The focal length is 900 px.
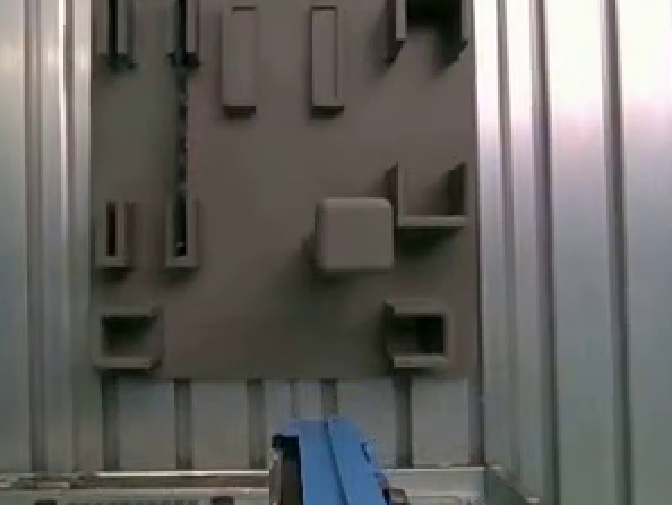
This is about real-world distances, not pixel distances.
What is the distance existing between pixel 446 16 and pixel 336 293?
0.524 ft

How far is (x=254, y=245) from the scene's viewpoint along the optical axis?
0.476m

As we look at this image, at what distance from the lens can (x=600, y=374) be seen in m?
0.493

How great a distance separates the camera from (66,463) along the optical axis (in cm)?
47.3

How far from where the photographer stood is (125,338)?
45.0 centimetres

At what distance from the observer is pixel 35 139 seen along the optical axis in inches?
18.98

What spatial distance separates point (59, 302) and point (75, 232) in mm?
39

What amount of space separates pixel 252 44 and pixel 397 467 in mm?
238

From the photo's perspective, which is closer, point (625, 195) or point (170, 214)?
point (170, 214)

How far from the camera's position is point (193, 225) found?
1.492 feet

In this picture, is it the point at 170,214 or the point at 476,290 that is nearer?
the point at 170,214

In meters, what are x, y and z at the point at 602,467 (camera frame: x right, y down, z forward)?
(0.144, 0.116, 0.492)

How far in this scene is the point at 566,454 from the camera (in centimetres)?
49.1

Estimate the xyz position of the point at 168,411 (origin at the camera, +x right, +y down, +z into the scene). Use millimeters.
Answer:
(-90, 85, 478)

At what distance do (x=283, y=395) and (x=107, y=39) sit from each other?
0.207 meters

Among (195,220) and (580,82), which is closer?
(195,220)

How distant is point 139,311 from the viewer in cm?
43.8

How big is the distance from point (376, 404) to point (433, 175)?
0.414ft

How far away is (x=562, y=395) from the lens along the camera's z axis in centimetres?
49.2

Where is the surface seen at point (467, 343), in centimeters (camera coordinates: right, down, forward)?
(7.0, 4.9, 48.6)

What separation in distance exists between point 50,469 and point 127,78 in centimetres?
21.4
